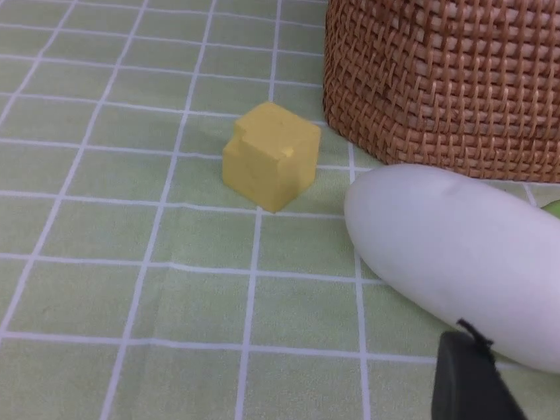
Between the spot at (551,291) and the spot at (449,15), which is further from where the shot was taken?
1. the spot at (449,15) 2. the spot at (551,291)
1
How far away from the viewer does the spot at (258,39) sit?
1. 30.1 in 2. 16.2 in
2
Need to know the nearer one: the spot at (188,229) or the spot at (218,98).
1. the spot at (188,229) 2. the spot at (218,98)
1
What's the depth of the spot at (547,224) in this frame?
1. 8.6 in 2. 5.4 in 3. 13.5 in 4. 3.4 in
1
